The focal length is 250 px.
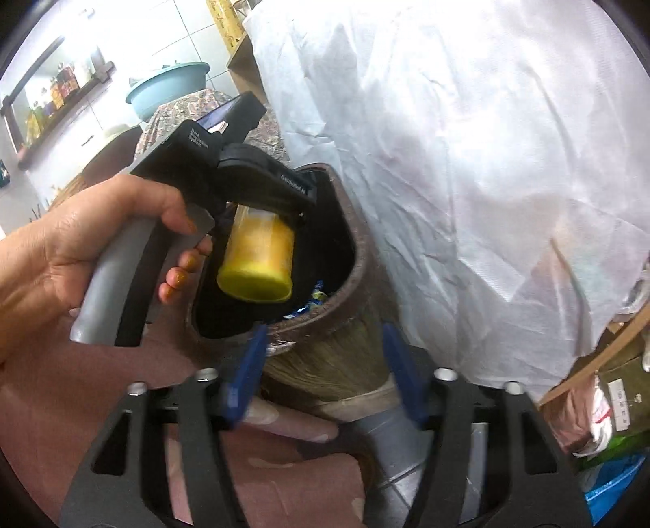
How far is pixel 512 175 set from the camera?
109mm

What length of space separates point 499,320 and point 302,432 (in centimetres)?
33.9

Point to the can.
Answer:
[258, 260]

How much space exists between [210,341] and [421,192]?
0.228 metres

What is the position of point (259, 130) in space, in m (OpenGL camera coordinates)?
(-0.222, 0.439, -0.730)

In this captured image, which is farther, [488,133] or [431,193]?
[431,193]

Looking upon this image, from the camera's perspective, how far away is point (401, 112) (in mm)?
171

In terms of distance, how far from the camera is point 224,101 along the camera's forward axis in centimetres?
64.1

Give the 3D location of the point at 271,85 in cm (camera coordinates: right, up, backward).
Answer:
(-11.8, 37.5, -42.5)

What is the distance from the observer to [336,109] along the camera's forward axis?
300mm

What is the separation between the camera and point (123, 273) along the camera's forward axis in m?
0.093

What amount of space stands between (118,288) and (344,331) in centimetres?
18.0

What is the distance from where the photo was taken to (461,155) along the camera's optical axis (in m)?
0.138

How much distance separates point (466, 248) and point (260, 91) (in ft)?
4.121

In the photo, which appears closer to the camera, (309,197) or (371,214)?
(309,197)

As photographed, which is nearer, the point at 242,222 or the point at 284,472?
the point at 242,222

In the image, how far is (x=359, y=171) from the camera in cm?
33.0

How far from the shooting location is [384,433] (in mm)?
513
